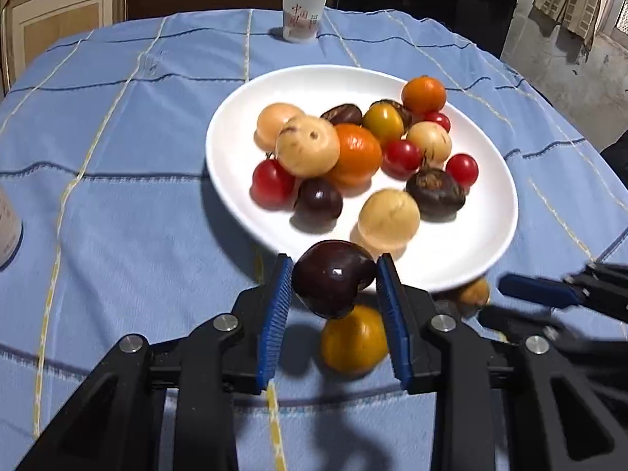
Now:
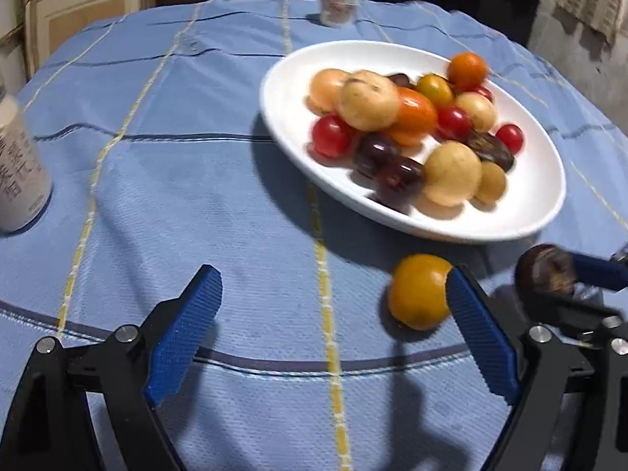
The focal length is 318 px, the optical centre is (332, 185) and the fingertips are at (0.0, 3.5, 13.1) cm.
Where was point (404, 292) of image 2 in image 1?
[334, 345]
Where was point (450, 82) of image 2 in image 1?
[404, 108]
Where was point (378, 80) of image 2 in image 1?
[318, 125]
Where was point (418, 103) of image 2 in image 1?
[361, 142]
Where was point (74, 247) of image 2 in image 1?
[46, 288]
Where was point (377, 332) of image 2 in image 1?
[313, 375]
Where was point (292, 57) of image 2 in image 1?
[242, 89]
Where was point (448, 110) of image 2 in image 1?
[398, 144]
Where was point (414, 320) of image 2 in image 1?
[348, 366]
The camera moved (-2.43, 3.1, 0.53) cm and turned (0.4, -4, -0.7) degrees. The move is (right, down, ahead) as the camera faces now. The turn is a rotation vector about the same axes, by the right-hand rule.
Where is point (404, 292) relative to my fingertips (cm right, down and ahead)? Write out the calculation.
Match in image 1: (334, 345)
Lens distortion: too large to triangulate
Depth by eye ≈ 13.8 cm
Right of the camera ≈ 3.3 cm
Down from the camera ≈ 4.9 cm
Offset = (right, down, depth) − fingertips = (3.3, 4.9, 13.8) − (0.0, 3.5, 13.1) = (3.3, 1.4, 0.7) cm
Would the fingertips close on that exact spot? maybe
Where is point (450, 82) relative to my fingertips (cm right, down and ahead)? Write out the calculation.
Match in image 1: (404, 108)
Lens distortion: too large to triangulate
Depth by eye ≈ 30.0 cm
Right of the camera ≈ 12.1 cm
Down from the camera ≈ -10.7 cm
Offset = (right, down, depth) − fingertips = (12.1, -10.7, 30.0) − (0.0, 3.5, 13.1) = (12.1, -14.2, 16.9) cm
Would the fingertips close on that exact spot? no
